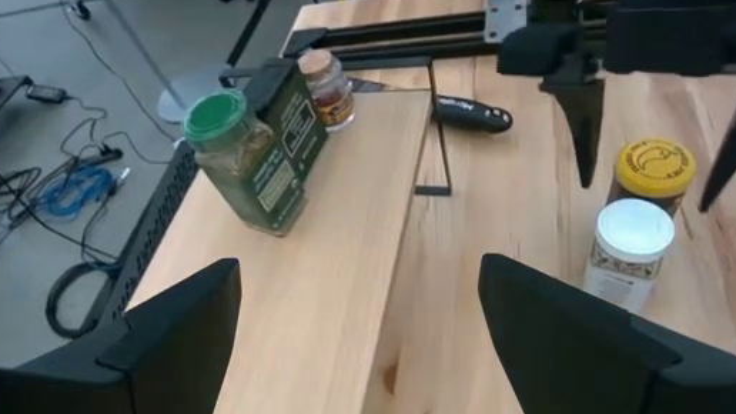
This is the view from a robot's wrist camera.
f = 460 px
> Would you mind estimating how wide the green-lidded jar at pixel [240, 156] is?
2.0 in
> Which has more distance from the camera: the lid at pixel [655, 163] or the green-lidded jar at pixel [240, 156]?
The lid
> How far do you reckon the lid at pixel [655, 163] is from the white-lidded jar at pixel [636, 229]?
2.4 in
